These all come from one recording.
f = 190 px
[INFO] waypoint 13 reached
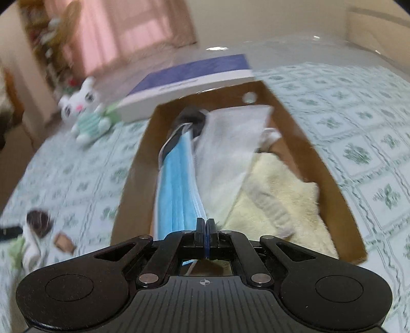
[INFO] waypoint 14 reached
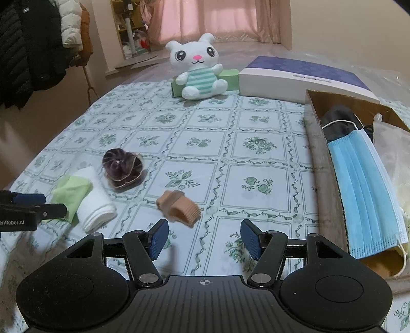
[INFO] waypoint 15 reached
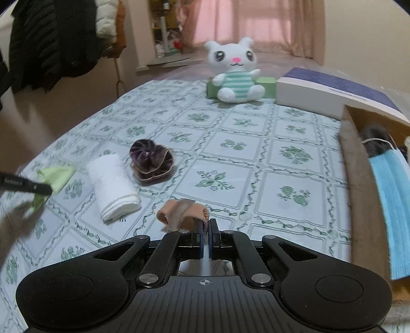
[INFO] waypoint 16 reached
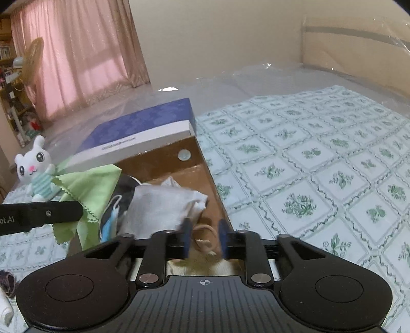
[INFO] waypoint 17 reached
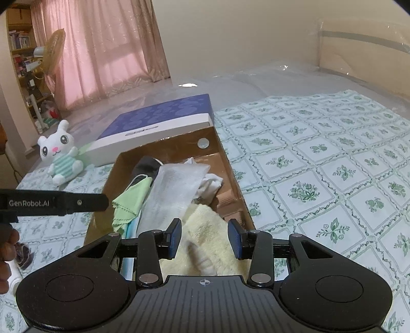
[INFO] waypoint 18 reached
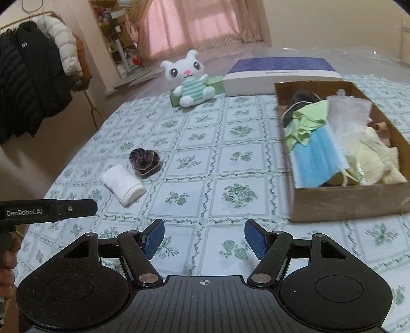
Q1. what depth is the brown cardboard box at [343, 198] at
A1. Approximately 17.2 centimeters

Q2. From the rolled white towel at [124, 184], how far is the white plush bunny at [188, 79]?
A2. Approximately 36.4 centimeters

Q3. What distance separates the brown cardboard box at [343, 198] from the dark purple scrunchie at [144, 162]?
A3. Approximately 33.1 centimeters

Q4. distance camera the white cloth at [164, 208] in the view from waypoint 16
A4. Approximately 20.7 centimeters

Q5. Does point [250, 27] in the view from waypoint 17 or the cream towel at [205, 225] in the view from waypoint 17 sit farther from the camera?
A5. Point [250, 27] in the view from waypoint 17

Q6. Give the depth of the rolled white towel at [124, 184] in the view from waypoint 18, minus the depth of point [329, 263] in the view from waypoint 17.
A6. 26.2 centimeters

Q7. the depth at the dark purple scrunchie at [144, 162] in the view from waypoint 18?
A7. Approximately 35.6 centimeters

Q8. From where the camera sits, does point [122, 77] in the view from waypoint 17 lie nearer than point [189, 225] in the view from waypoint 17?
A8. No

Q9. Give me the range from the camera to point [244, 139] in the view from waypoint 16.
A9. Approximately 41.6 centimeters

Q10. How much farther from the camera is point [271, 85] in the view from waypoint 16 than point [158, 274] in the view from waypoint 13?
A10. 68.4 centimeters

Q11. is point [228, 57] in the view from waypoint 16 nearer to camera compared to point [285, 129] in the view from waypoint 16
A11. No

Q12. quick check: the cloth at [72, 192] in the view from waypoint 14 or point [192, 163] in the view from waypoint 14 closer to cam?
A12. The cloth at [72, 192] in the view from waypoint 14

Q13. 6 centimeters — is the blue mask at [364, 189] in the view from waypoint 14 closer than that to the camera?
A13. No

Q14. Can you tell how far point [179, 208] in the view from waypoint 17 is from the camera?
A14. Approximately 22.3 centimeters

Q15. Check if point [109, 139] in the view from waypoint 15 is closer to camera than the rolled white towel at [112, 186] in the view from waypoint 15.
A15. No

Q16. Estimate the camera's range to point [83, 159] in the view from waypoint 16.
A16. Approximately 41.2 centimeters

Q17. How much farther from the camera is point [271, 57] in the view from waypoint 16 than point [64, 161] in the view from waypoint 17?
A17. 72.7 centimeters

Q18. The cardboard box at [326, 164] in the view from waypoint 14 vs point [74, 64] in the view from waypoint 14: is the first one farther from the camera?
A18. No

